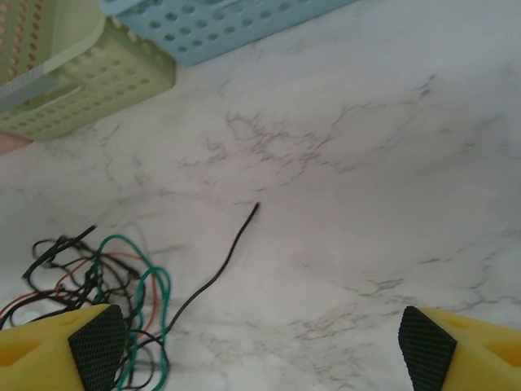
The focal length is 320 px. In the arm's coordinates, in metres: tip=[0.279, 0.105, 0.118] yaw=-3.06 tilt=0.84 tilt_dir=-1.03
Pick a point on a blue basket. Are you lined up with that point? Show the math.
Blue basket: pixel (196, 30)
Spot straight below the gripper: (345, 304)
Offset right in the image ≈ -0.086 m
Offset up in the image ≈ 0.194 m
Image right, in the arm's axes = (cos(yaw), sin(yaw)) = (cos(-3.06), sin(-3.06)) = (-0.997, -0.082)
Image up, in the arm's axes = (-sin(yaw), cos(yaw)) = (0.082, -0.997)
Move = offset right * image right + offset up * image up = -0.086 * (-0.997, -0.082) + 0.194 * (0.082, -0.997) = (0.102, -0.186) m
Target = tip + move = (0.279, 0.105) + (0.102, -0.186) = (0.381, -0.081) m
Distance to move = sqrt(0.102^2 + (-0.186)^2) = 0.212 m
Lined up (within 0.02 m)? 0.212 >= 0.02, so no
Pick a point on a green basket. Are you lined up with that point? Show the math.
Green basket: pixel (75, 67)
Spot straight below the gripper: (345, 304)
Offset right in the image ≈ -0.172 m
Offset up in the image ≈ 0.170 m
Image right, in the arm's axes = (cos(yaw), sin(yaw)) = (cos(-3.06), sin(-3.06)) = (-0.997, -0.082)
Image up, in the arm's axes = (-sin(yaw), cos(yaw)) = (0.082, -0.997)
Move = offset right * image right + offset up * image up = -0.172 * (-0.997, -0.082) + 0.170 * (0.082, -0.997) = (0.185, -0.155) m
Target = tip + move = (0.279, 0.105) + (0.185, -0.155) = (0.464, -0.050) m
Distance to move = sqrt(0.185^2 + (-0.155)^2) = 0.241 m
Lined up (within 0.02 m)? 0.241 >= 0.02, so no
